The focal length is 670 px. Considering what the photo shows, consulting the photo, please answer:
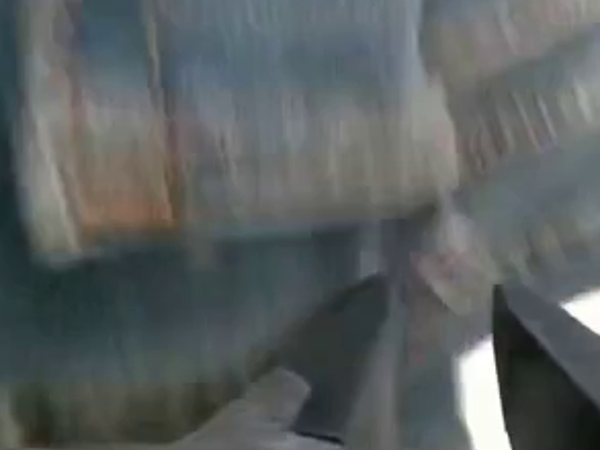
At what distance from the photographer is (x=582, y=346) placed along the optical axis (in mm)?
77

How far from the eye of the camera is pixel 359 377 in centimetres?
7.2

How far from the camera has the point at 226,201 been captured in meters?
0.095

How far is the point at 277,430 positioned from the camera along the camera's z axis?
6.2 centimetres

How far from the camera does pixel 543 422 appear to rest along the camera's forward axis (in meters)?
0.078

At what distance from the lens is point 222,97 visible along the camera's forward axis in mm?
92

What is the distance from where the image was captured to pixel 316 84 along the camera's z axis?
9.5 cm

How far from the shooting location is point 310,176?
96mm

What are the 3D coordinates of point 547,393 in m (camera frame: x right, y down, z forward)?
(0.029, 0.020, 0.076)

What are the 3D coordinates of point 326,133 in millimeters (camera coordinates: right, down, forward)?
(4, -13, 96)

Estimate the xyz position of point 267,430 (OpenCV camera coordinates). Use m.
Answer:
(-0.003, 0.019, 0.063)

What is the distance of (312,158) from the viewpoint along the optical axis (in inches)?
3.79
